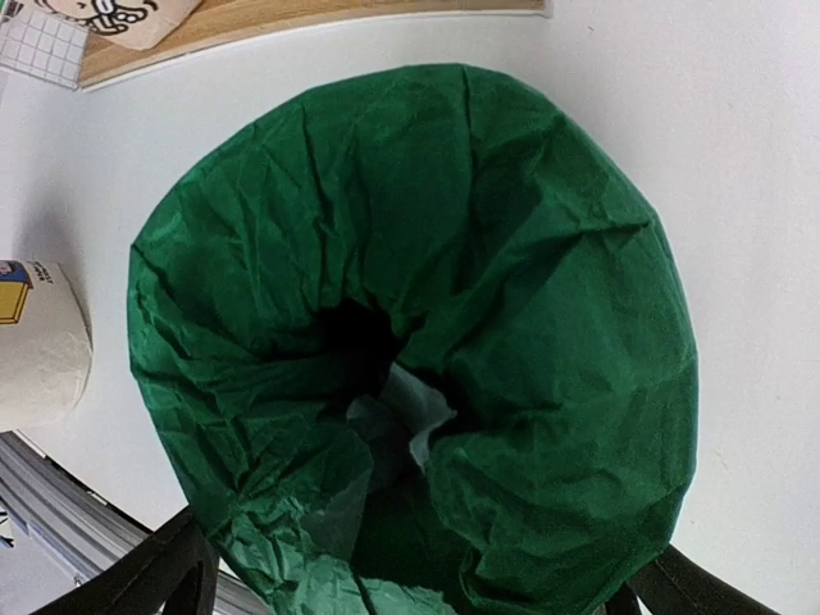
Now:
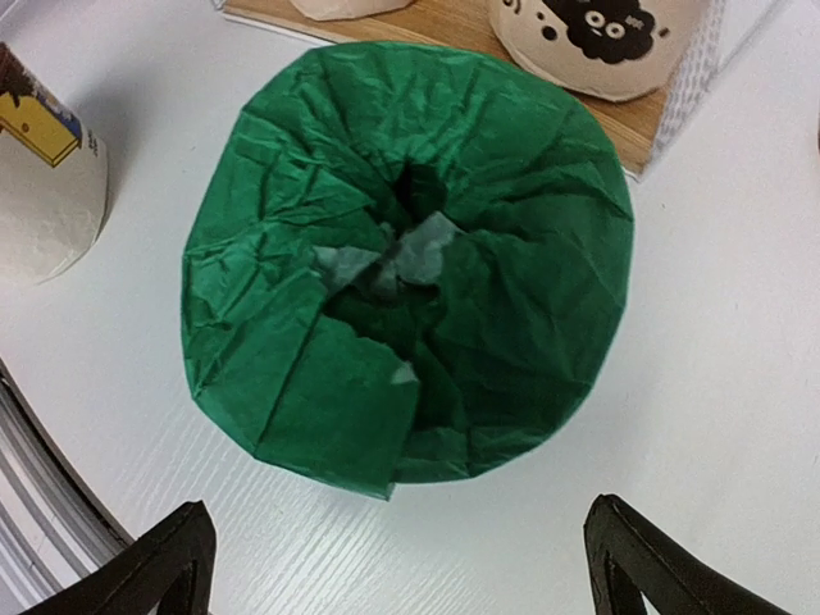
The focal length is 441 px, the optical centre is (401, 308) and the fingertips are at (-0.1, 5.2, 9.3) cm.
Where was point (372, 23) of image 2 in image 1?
[196, 16]
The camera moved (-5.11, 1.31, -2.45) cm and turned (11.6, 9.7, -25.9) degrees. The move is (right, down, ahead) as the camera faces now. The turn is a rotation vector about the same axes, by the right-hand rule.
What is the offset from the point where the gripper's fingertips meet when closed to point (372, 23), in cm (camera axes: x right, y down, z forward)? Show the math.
Match in image 1: (196, 16)
Lens distortion: noticeable, but triangulation still works here
Without the rotation = (196, 16) rotated by (-11.6, -9.7, 25.9) degrees = (259, 45)
Parallax in x = 259 - 372 = -113 px
Pixels from centre = 259 - 401 = -142 px
Depth = (focal length * move right - pixels from centre * move ahead) / parallax = (441 * (-5.11) - (-142) * (-2.45)) / (-113) = (-2253.51 - 347.9) / (-113) = -2601.41 / (-113) = 23.0 cm
Right of the camera: about -1.8 cm
Down from the camera: about -17.4 cm
From the fingertips = (right, down, depth) - fingertips = (-1.8, -17.4, 23.0) - (-0.1, 5.2, 9.3) = (-1.7, -22.6, 13.7) cm
Would the fingertips close on that exact spot? no
